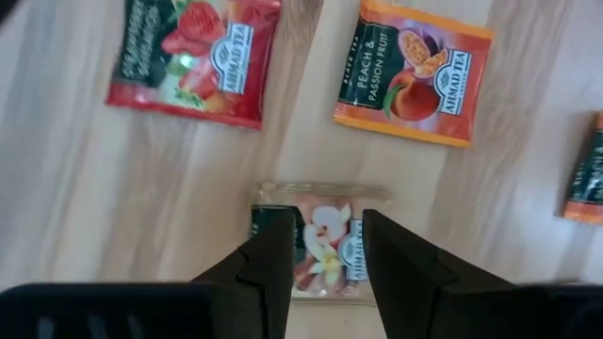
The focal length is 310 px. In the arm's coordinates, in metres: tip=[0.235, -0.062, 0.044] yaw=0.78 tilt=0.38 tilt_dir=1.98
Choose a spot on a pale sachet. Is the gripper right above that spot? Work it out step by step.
Pale sachet: at (324, 256)
Going straight down, the gripper lands at: (308, 208)
Offset right in the picture ≈ 0.009 m
Offset up in the picture ≈ -0.026 m
Picture right, in the arm's axes = (cos(yaw), sin(yaw)) = (cos(0.78), sin(0.78)) = (0.711, 0.703)
Picture up, in the arm's axes = (-sin(yaw), cos(yaw)) = (-0.703, 0.711)
Move = offset right × picture right + offset up × picture up = 0.009 × (0.711, 0.703) + (-0.026) × (-0.703, 0.711) = (0.025, -0.012) m
Goal = tip + move = (0.235, -0.062) + (0.025, -0.012) = (0.260, -0.074) m
Distance to move = √(0.025² + (-0.012)²) = 0.028 m
Lined up (within 0.02 m)? 0.028 ≥ 0.02, so no
